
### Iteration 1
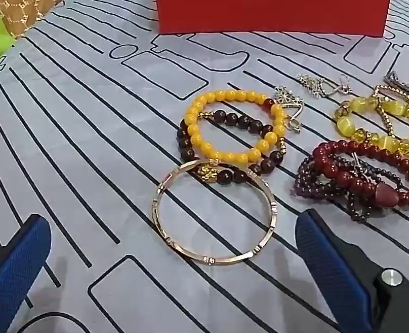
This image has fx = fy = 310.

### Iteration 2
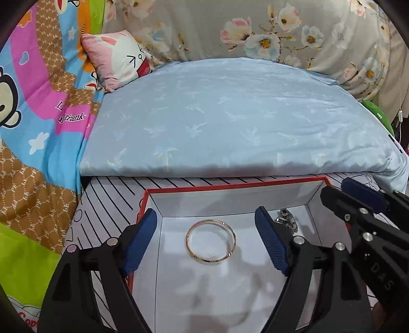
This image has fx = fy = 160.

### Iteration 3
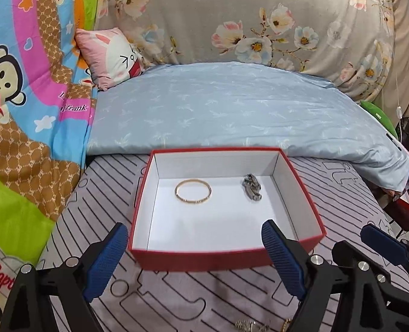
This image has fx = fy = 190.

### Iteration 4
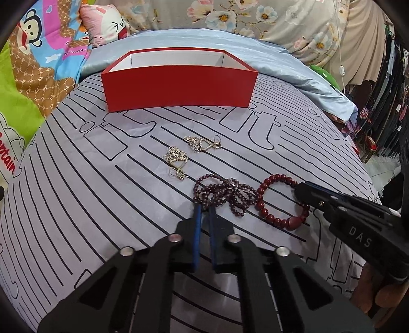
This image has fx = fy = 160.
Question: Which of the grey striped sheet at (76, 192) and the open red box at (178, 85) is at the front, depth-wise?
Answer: grey striped sheet

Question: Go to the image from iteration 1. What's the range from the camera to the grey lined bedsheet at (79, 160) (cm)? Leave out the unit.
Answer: 18.2

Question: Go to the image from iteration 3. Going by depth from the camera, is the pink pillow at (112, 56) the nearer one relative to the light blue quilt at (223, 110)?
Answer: no

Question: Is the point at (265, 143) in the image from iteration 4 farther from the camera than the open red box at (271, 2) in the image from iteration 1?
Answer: no

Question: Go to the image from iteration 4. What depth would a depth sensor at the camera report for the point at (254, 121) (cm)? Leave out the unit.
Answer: 22.2

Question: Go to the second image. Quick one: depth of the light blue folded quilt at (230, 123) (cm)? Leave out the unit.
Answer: 30.2

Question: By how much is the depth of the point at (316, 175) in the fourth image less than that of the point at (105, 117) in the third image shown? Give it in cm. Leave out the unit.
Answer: 30.2

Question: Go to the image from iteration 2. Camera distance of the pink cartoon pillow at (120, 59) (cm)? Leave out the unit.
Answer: 51.5

